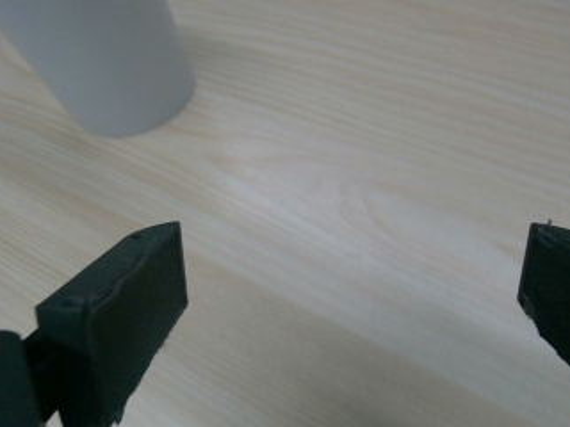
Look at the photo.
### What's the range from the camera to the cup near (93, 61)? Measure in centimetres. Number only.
20.3

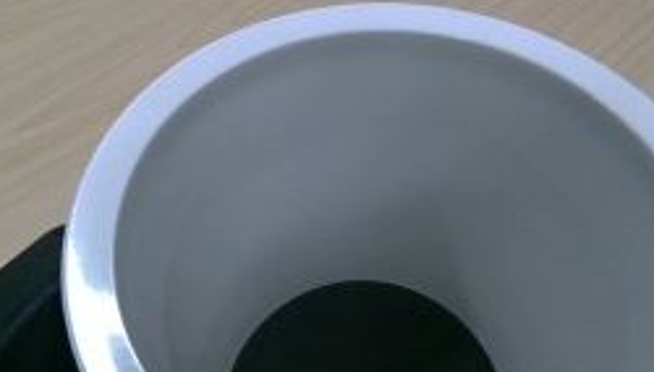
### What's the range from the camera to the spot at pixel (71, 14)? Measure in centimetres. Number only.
26.2

